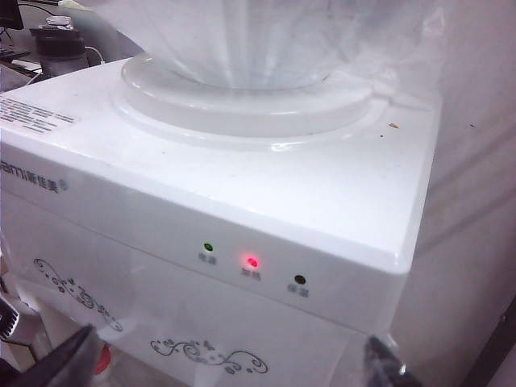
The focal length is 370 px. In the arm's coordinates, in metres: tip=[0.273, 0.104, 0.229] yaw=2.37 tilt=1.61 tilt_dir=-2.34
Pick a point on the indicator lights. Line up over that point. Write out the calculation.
Indicator lights: at (251, 262)
Going straight down, the gripper lands at: (230, 377)
Gap right in the image ≈ 0.002 m
Gap up in the image ≈ 0.069 m
Image right, in the arm's axes = (cos(yaw), sin(yaw)) = (cos(2.37), sin(2.37)) = (-0.717, 0.697)
Image up, in the arm's axes = (-sin(yaw), cos(yaw)) = (-0.697, -0.717)
Move = gap right × image right + gap up × image up = 0.002 × (-0.717, 0.697) + 0.069 × (-0.697, -0.717) = (-0.050, -0.048) m
Target = tip + move = (0.273, 0.104) + (-0.050, -0.048) = (0.223, 0.056) m
Distance to move = √((-0.050)² + (-0.048)²) = 0.069 m
Lined up already (within 0.02 m)? 0.069 ≥ 0.02, so no
